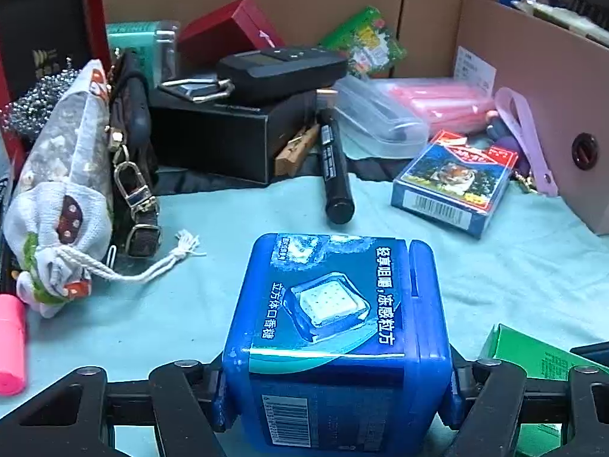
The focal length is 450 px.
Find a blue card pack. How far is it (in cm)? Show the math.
Position in the image: (454, 182)
Edges: (410, 163), (502, 198)
Apparent span = sqrt((502 - 410)**2 + (198 - 163)**2) = 98 px
True span ~ 6.1 cm
Depth = focal length * true span / apparent span = 450 * 6.1 / 98 = 28.0 cm
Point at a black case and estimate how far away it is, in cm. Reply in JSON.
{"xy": [222, 130], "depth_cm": 25.4}
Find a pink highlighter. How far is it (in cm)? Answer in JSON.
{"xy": [3, 345], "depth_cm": 13.4}
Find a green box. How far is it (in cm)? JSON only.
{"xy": [544, 358], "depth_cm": 14.1}
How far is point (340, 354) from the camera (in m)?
0.099
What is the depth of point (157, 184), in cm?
25.8
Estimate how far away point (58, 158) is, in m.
0.171
